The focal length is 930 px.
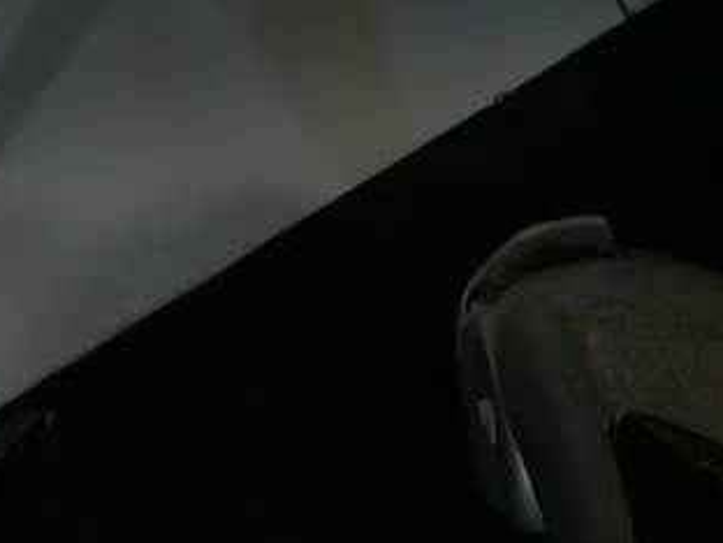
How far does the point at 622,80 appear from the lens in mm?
501

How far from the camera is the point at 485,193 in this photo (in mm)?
493

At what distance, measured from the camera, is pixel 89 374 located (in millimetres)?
473

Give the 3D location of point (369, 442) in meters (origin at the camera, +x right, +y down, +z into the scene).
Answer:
(0.004, 0.089, 0.485)

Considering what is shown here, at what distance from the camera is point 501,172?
0.494m

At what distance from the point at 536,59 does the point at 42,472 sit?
420mm

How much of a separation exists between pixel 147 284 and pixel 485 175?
0.183 m

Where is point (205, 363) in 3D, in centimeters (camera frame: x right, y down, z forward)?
(-8.2, 4.8, 47.7)

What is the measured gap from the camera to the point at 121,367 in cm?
47.4

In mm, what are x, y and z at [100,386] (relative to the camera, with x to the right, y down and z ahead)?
(-136, 60, 473)

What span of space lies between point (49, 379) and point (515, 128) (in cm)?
27.4

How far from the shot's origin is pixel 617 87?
50.1cm

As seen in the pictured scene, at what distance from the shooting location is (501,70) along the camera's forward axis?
0.481 m

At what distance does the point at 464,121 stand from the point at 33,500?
1.361 feet

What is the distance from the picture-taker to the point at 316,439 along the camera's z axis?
1.586ft

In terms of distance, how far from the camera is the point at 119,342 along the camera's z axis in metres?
0.473
